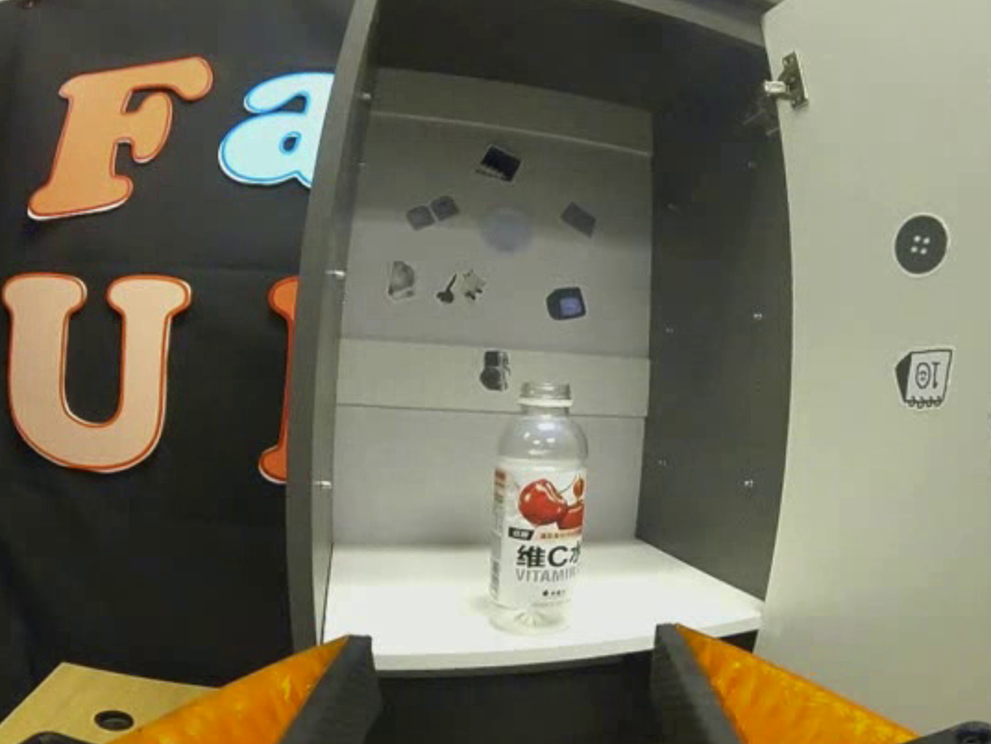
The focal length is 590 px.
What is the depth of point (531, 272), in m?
0.652
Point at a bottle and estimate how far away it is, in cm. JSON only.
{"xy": [542, 445], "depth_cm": 38.5}
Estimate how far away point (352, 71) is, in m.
0.323
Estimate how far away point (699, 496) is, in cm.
54.4
